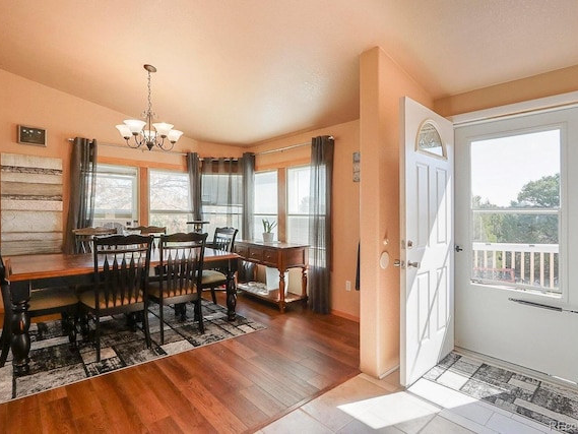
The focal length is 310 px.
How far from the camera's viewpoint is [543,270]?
2369mm

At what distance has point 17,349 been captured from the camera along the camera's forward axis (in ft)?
7.60

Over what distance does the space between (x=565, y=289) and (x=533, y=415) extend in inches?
36.1

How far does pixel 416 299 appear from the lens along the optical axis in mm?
2267

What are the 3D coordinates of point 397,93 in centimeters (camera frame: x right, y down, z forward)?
(85, -97, 247)

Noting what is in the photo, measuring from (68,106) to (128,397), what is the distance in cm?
379

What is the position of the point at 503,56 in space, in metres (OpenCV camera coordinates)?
(1.46, -1.10, 2.15)

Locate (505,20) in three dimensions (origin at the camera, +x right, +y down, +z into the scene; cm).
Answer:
(127, -115, 184)

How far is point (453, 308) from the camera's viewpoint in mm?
2760

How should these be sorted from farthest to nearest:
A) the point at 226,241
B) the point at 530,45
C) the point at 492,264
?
the point at 226,241, the point at 492,264, the point at 530,45

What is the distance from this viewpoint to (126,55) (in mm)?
2953

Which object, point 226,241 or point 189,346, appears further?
point 226,241

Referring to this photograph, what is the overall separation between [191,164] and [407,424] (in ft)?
14.3

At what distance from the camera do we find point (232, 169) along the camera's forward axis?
5190 millimetres

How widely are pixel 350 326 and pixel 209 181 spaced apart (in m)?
3.18

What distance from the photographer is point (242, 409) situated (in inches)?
77.6

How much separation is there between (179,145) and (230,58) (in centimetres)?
261

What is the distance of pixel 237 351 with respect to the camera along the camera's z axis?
278 centimetres

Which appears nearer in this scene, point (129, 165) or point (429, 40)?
point (429, 40)

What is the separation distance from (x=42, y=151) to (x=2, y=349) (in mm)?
2455

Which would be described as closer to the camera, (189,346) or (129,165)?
(189,346)

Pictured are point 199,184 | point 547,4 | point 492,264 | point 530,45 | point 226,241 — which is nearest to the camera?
point 547,4

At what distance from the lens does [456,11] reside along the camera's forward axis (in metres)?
1.81
